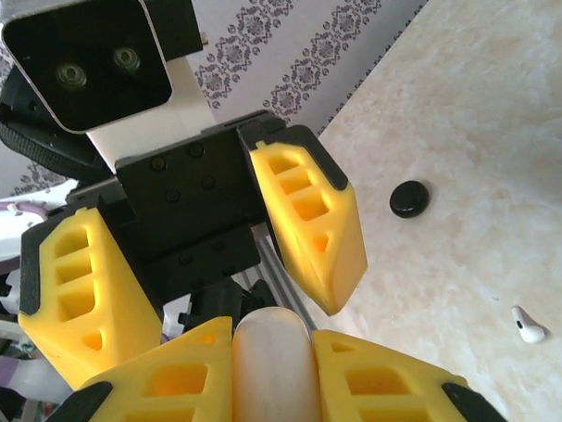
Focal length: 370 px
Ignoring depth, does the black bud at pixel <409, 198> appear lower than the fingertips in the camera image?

no

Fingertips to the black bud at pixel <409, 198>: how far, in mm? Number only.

384

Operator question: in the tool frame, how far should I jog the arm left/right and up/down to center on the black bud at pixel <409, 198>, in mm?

160 right / 112 down

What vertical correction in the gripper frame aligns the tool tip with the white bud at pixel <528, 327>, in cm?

15.1 down

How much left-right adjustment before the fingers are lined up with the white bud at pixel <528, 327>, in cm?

21.0 right

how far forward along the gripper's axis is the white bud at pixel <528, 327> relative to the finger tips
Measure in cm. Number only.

15.8

